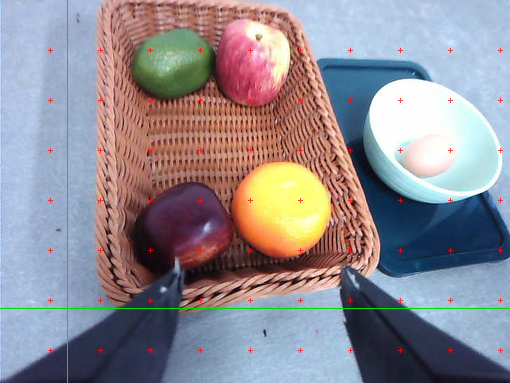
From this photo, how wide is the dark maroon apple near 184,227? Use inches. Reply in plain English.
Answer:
2.7 inches
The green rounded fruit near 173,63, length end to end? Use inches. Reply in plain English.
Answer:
About 3.1 inches, I think.
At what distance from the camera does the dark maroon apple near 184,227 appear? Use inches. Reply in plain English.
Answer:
It's 9.4 inches away.
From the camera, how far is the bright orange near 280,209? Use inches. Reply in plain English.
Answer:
Somewhere near 10.3 inches.
